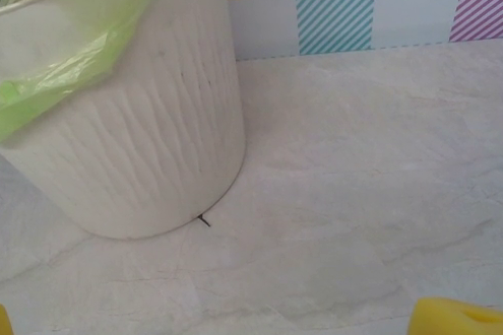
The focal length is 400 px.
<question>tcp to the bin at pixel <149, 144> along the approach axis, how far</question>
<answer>203 millimeters</answer>
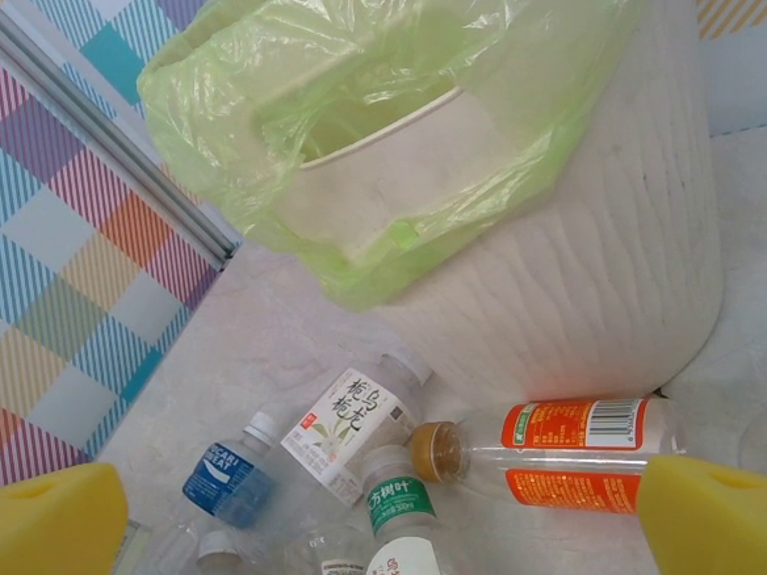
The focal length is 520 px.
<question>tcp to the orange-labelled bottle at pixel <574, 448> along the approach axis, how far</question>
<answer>134 millimeters</answer>
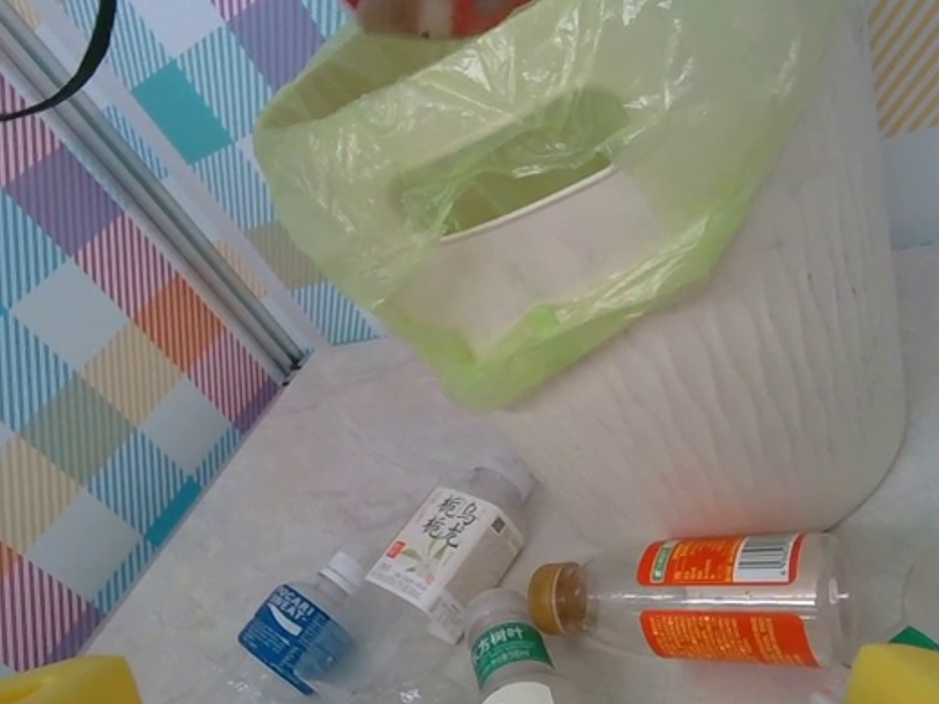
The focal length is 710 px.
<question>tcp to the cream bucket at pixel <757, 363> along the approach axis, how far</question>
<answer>206 millimeters</answer>
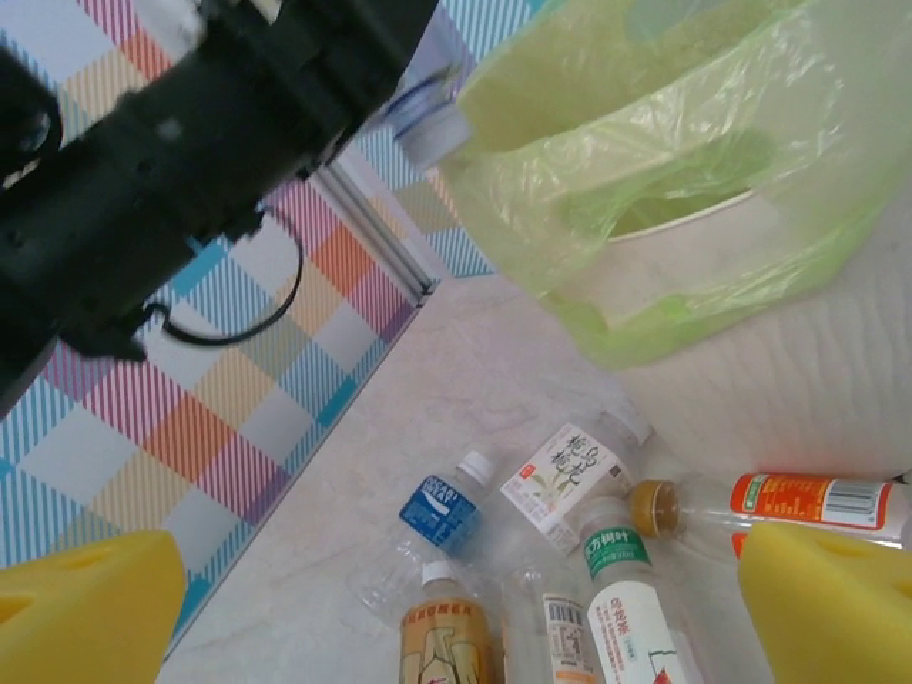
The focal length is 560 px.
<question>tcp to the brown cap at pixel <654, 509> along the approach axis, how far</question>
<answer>221 millimeters</answer>
